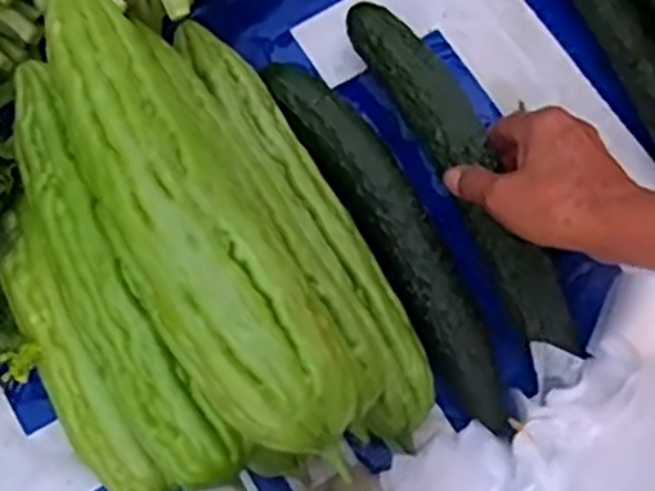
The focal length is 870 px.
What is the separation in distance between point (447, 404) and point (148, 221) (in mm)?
249

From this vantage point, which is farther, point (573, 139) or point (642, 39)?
point (642, 39)

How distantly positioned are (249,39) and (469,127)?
176mm

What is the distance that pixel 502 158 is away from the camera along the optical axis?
563 millimetres

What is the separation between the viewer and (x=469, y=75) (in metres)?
0.624

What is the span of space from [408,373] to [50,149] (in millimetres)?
237

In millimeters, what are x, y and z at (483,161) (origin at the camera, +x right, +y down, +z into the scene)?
(100, -54, 563)

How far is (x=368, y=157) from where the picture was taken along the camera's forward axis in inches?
22.09

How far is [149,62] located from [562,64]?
319 millimetres

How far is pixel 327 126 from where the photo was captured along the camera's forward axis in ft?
1.863

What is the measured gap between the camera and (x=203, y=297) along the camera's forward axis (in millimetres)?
388

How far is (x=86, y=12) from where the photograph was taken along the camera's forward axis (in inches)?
17.71

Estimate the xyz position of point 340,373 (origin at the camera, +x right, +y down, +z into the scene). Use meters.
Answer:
(0.006, 0.059, 0.398)

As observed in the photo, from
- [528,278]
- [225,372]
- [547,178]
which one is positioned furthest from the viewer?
[528,278]

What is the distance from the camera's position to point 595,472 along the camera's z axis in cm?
50.5

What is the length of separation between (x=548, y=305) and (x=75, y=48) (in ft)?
1.032

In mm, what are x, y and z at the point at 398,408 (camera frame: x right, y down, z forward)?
(40, 93, 496)

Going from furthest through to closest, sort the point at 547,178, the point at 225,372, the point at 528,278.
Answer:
1. the point at 528,278
2. the point at 547,178
3. the point at 225,372

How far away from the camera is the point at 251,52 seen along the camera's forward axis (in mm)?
626

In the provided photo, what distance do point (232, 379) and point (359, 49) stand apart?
0.289m

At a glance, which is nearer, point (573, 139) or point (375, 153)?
point (573, 139)

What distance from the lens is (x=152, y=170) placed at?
405 millimetres

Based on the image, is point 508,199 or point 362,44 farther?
point 362,44
